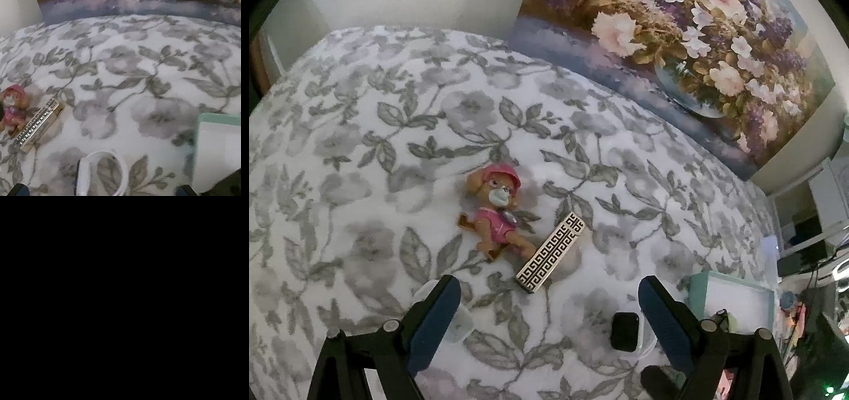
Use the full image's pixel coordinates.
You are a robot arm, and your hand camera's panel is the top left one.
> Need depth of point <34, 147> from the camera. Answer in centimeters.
about 19.6 centimeters
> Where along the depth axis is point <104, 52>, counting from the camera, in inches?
about 11.3 inches
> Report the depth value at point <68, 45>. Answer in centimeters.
about 32.5 centimeters
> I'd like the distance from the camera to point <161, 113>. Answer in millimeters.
about 200 millimeters
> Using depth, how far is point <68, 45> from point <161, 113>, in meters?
about 0.229 meters
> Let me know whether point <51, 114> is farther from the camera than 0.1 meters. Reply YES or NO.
YES
